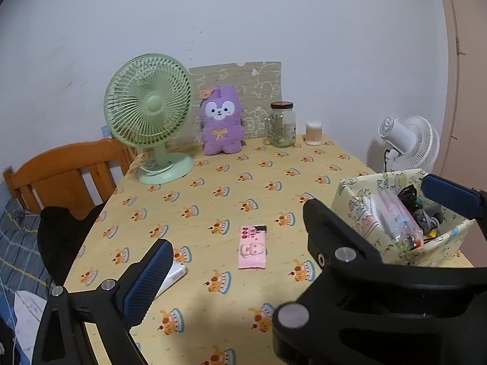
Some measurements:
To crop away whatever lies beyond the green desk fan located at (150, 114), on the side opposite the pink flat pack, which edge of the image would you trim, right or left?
Left
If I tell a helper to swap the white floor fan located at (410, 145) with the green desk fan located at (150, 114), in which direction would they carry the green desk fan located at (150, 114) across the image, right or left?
Right
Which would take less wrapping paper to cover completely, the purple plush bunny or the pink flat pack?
The pink flat pack
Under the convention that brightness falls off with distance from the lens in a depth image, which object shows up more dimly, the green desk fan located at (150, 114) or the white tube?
The green desk fan
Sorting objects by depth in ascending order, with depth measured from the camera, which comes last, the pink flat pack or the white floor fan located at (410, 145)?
The white floor fan
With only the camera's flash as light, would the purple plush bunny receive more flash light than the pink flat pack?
No
